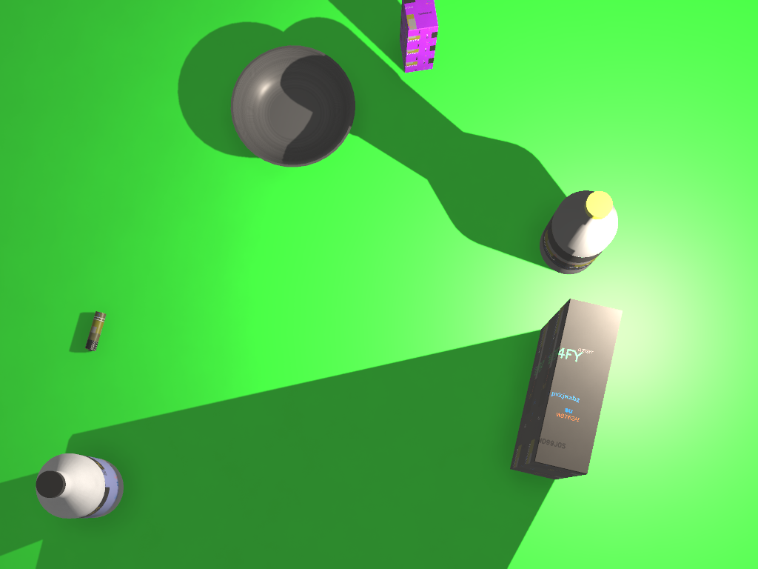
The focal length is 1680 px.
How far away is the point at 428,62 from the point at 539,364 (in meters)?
0.427

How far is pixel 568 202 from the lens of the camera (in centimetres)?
200.0

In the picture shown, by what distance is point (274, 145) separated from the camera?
2.203 m

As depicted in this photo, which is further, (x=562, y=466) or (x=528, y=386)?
(x=528, y=386)

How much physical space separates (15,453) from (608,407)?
2.515ft

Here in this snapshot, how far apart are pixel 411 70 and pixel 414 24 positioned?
190 millimetres

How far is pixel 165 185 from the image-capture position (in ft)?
7.236

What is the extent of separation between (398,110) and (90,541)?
0.688 metres

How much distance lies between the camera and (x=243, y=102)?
7.202ft

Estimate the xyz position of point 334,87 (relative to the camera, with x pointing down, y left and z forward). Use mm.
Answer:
(-258, 58, 2204)

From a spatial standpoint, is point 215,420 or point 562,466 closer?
point 562,466

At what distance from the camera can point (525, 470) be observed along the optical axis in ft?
6.820

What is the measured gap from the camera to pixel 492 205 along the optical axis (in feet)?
7.231

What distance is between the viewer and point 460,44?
7.326 feet

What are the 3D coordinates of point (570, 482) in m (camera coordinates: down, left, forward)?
(0.255, -0.246, 2.156)

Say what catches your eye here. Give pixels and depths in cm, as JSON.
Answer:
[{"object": "bowl", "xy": [292, 106], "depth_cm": 221.6}]

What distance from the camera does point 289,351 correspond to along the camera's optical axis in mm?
2177
